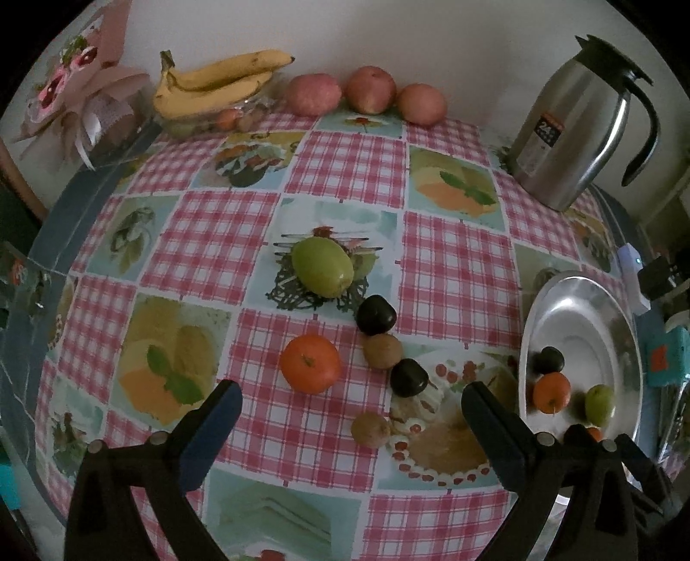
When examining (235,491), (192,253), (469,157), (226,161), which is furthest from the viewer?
(469,157)

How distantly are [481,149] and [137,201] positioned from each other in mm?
475

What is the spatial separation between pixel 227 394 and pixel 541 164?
1.274ft

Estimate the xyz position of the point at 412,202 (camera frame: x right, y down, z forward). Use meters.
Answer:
(0.063, -0.102, 0.247)

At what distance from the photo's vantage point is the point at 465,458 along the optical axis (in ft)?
0.54

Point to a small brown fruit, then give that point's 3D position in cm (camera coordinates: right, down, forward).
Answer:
[370,428], at (1.3, 7.8, 15.3)

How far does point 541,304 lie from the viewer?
184mm

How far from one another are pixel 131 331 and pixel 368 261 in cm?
22.8

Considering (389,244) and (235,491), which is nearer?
(235,491)

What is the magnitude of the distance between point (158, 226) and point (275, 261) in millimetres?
155

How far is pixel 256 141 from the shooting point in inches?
10.89

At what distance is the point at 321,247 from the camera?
184mm

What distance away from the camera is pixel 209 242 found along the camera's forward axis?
0.723 feet

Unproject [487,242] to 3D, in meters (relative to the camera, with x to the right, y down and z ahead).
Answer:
(0.140, -0.061, 0.237)

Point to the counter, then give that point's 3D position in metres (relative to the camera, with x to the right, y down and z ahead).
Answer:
[337,168], at (-0.013, -0.144, 0.257)

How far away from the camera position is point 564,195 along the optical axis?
24.6 centimetres

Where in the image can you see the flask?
(582, 121)

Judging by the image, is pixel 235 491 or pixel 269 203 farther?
pixel 269 203

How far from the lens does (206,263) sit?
0.696ft

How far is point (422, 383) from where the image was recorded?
0.17m
